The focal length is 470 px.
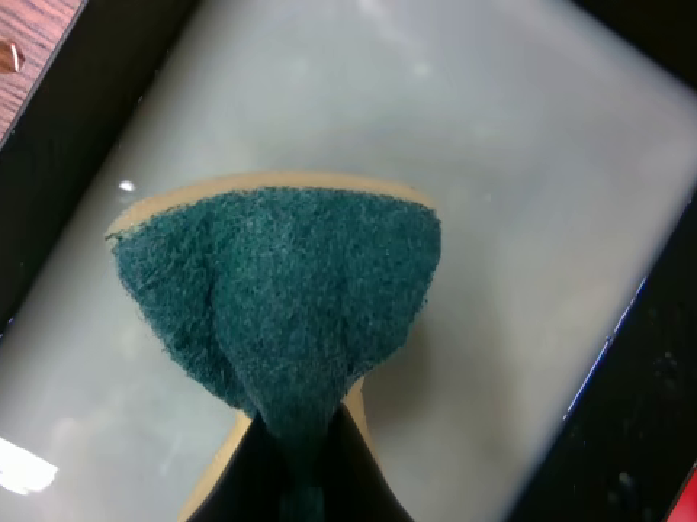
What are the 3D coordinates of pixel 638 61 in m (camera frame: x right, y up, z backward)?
(0.097, 0.067, -0.166)

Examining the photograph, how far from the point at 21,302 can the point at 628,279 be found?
0.195 metres

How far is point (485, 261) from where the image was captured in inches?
6.28

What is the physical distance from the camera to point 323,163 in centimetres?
14.8

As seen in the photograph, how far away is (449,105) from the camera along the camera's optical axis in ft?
0.508

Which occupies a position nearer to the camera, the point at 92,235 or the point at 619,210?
the point at 92,235

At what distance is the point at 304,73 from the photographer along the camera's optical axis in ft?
0.477

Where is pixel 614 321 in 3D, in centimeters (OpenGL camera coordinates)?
(9.0, -2.1, -16.8)

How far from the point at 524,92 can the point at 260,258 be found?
0.122 meters

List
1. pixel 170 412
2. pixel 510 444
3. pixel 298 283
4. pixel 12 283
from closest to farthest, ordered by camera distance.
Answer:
pixel 298 283 → pixel 12 283 → pixel 170 412 → pixel 510 444

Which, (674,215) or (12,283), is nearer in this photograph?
(12,283)

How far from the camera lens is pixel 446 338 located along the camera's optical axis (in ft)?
0.519

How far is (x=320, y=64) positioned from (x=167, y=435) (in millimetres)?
125

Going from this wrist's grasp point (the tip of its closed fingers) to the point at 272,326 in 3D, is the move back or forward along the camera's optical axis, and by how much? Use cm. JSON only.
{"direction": "back", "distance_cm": 1.8}

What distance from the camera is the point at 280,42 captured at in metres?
0.144

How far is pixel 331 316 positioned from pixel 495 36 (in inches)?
4.86

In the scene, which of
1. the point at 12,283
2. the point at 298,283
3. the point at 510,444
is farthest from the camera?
the point at 510,444

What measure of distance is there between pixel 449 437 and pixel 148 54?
151mm

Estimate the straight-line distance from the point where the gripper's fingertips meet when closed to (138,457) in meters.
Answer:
0.077

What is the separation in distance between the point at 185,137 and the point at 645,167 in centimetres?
15.3

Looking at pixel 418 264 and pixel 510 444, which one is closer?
pixel 418 264

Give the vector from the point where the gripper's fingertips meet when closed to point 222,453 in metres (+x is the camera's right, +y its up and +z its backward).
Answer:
(-0.029, -0.025, -0.046)

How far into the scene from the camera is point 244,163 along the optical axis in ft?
0.468

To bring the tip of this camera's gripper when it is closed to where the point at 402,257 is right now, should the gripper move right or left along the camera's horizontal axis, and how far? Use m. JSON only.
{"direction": "right", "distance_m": 0.019}

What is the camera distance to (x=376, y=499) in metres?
0.061

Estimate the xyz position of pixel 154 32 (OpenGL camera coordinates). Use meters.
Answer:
(-0.053, 0.063, -0.124)

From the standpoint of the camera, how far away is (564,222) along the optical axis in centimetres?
16.4
